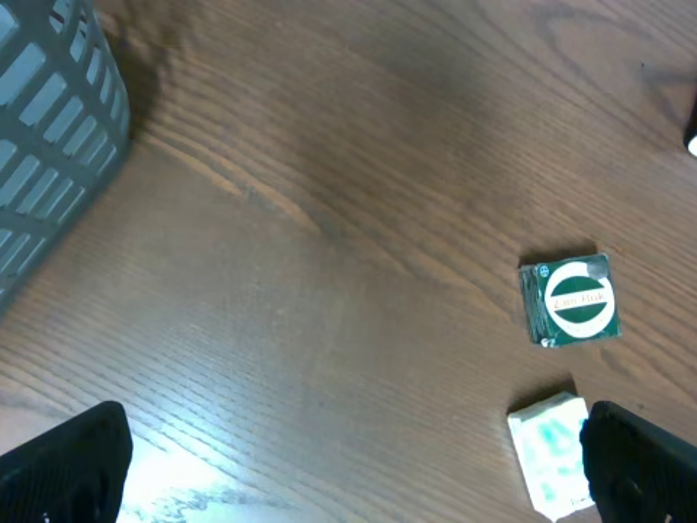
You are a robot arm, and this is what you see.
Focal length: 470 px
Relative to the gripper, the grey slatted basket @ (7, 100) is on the left.
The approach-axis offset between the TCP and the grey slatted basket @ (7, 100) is 11.1 cm.
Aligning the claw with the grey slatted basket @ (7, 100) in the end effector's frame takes 12.7 cm left and 5.0 cm up.
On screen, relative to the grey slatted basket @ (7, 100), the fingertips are lower.
